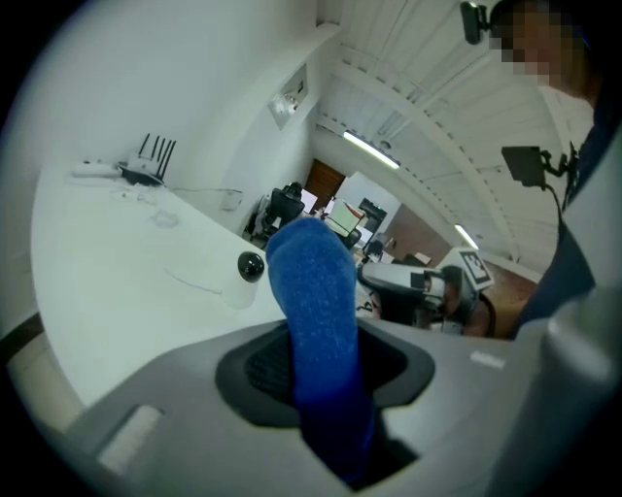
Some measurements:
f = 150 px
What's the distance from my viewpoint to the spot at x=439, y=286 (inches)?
Close to 5.2 in.
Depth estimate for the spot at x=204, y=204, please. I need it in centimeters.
Around 93.3 cm.
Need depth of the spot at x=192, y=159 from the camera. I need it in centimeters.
I'd say 78.5 cm.
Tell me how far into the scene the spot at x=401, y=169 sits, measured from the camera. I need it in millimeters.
Around 2858 mm.
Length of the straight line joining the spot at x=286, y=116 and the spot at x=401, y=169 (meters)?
Around 2.831 m, point to point.
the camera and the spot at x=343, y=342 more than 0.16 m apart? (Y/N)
N
